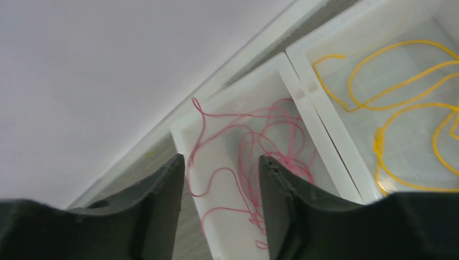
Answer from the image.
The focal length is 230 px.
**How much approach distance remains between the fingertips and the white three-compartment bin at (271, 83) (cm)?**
7 cm

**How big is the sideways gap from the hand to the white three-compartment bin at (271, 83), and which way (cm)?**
right: 4 cm

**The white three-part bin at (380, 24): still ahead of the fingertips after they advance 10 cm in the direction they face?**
nope

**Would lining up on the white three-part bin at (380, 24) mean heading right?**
yep

